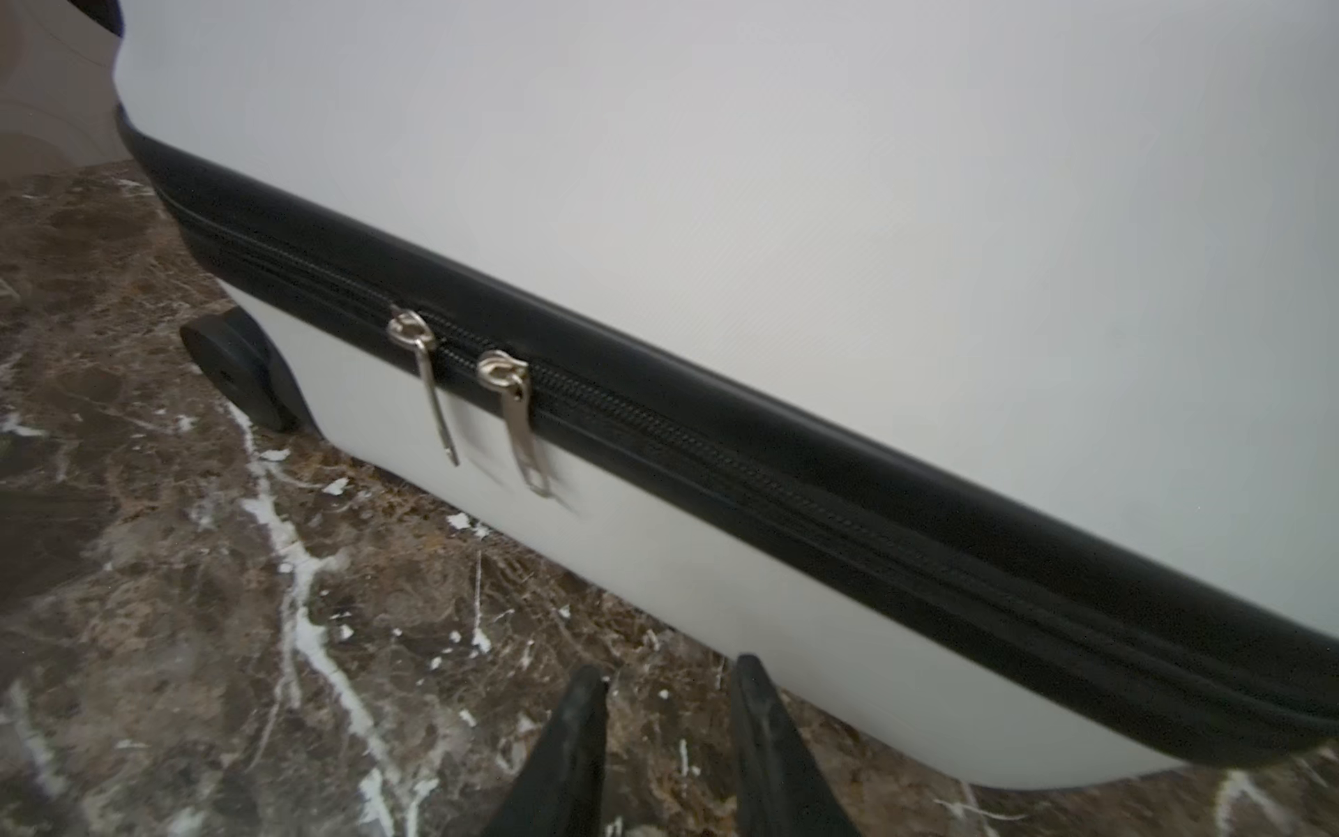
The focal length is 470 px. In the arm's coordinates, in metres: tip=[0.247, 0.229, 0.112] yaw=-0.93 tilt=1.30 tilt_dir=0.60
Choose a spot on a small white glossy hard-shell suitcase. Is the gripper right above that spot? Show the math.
Small white glossy hard-shell suitcase: at (839, 312)
Where the gripper would land: (634, 799)
Error right in the picture ≈ 0.022 m
Error up in the picture ≈ 0.036 m
Picture right, in the arm's axes = (cos(yaw), sin(yaw)) = (cos(-0.93), sin(-0.93)) = (0.598, -0.802)
Picture up, in the arm's axes = (-sin(yaw), cos(yaw)) = (0.802, 0.598)
Move = error right × picture right + error up × picture up = 0.022 × (0.598, -0.802) + 0.036 × (0.802, 0.598) = (0.042, 0.004) m
New position = tip + move = (0.247, 0.229) + (0.042, 0.004) = (0.289, 0.233) m
Length of the move = √(0.042² + 0.004²) = 0.042 m
Lined up (within 0.02 m)? 0.042 ≥ 0.02, so no
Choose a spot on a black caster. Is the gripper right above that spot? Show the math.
Black caster: at (225, 341)
Where the gripper would land: (634, 799)
Error right in the picture ≈ -0.191 m
Error up in the picture ≈ 0.132 m
Picture right, in the arm's axes = (cos(yaw), sin(yaw)) = (cos(-0.93), sin(-0.93)) = (0.598, -0.802)
Picture up, in the arm's axes = (-sin(yaw), cos(yaw)) = (0.802, 0.598)
Move = error right × picture right + error up × picture up = -0.191 × (0.598, -0.802) + 0.132 × (0.802, 0.598) = (-0.008, 0.232) m
New position = tip + move = (0.247, 0.229) + (-0.008, 0.232) = (0.239, 0.461) m
Length of the move = √((-0.008)² + 0.232²) = 0.232 m
Lined up (within 0.02 m)? 0.232 ≥ 0.02, so no
